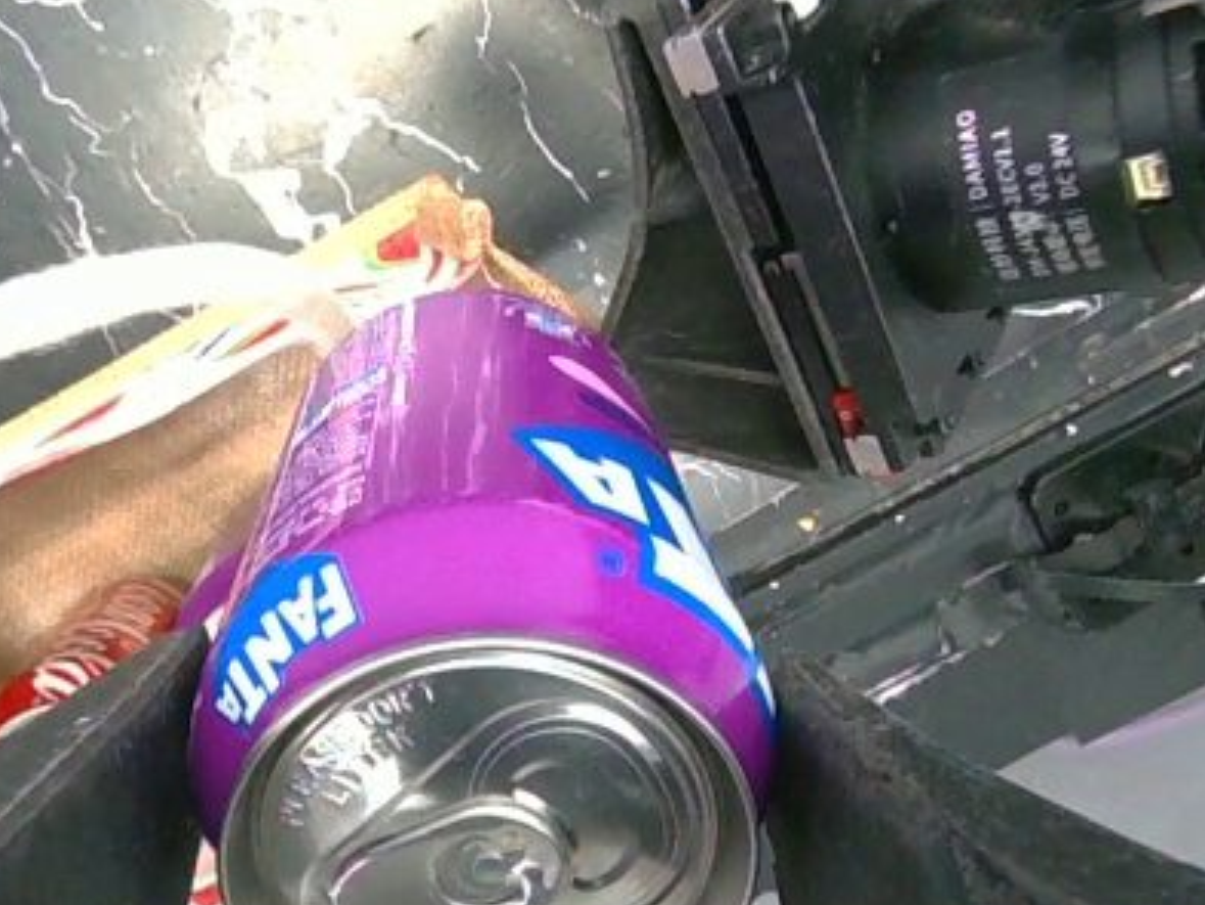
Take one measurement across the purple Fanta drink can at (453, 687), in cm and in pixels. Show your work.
Actual size ≈ 5.7 cm
Edge pixels: (193, 757), (736, 613)
Size in the image = √((736 − 193)² + (757 − 613)²) = 562 px
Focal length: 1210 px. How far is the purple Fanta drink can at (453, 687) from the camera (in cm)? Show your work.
Distance = focal length × actual size ÷ size in the image = 1210 × 5.7 ÷ 562 = 12.3 cm
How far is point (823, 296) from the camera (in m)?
0.200
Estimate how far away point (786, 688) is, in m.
0.127
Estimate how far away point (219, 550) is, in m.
0.424
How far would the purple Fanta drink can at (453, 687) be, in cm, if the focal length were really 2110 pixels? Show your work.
Distance = focal length × actual size ÷ size in the image = 2110 × 5.7 ÷ 562 = 21.4 cm
